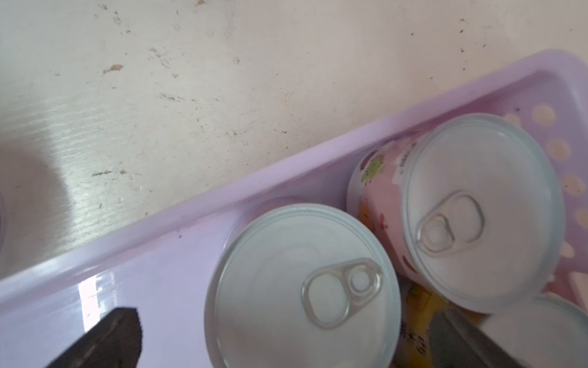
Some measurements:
What distance is the surface at 501,323 from the camera at? Report lengths in cm.
Answer:
13.3
Depth check: which is nearer the camera, the surface at 51,94 or the surface at 397,258?
Answer:
surface at 397,258
Camera distance of the surface at 305,19? Report lengths in cm.
Answer:
18.2
Let me check the distance from the surface at 195,46 to the surface at 328,76. Report lengths in cm.
Answer:
8.2
Guess how far the surface at 195,46 is from the lens. Report lengths in cm.
Answer:
17.2
Which is at a greater distance from the camera, the surface at 497,248 or the surface at 328,76?
Answer:
surface at 328,76
